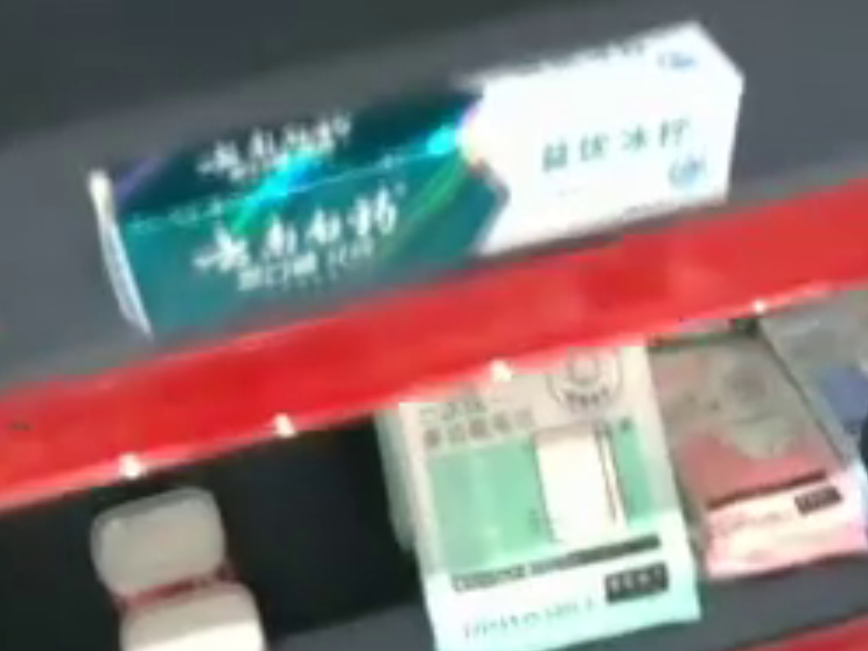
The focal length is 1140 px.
narrower than 3 centimeters, the matching teal box seen at x=414, y=166? Answer: No
From where this photo was taken, how far away is the matching teal box seen at x=414, y=166? Roughly is fine. Answer in a sentence. Answer: From the viewpoint of this photo, the matching teal box seen at x=414, y=166 is 37 centimeters away.
Can you estimate how long the matching teal box seen at x=414, y=166 is? Roughly is fine. Answer in a sentence. Answer: Taking its longest dimension, the matching teal box seen at x=414, y=166 measures about 22 centimeters.
